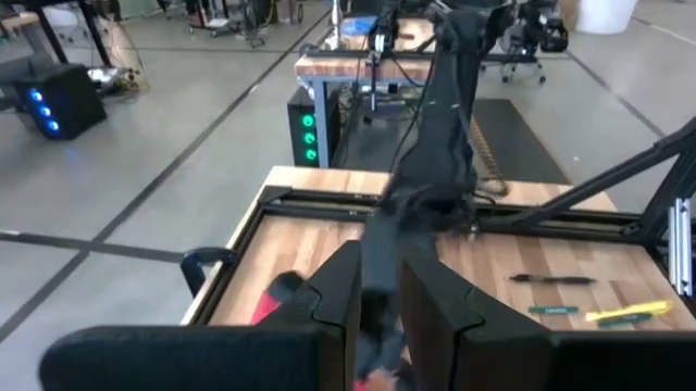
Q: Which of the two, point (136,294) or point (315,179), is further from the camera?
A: point (136,294)
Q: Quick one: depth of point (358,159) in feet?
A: 7.9 feet
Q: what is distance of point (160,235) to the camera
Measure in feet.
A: 6.3 feet
